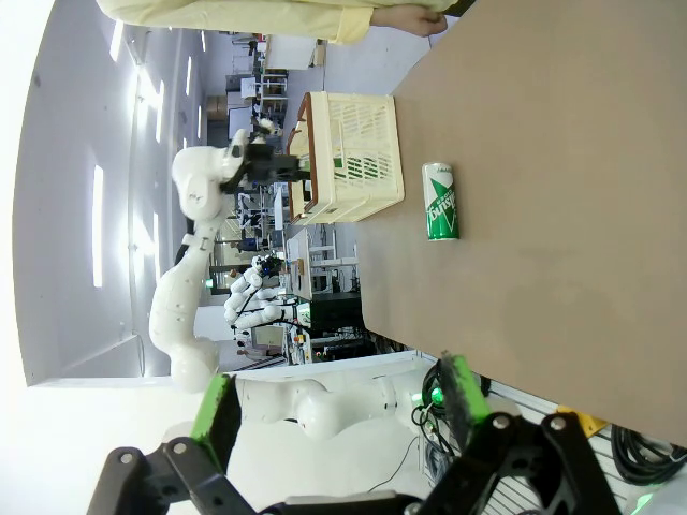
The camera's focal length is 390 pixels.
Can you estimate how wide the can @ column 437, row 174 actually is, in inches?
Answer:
2.0 inches
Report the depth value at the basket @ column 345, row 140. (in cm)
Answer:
79.5 centimeters
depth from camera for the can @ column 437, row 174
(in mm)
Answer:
617 millimeters
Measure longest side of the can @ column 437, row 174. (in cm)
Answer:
12.7 centimeters
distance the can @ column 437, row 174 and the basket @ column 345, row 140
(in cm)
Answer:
26.1 centimeters
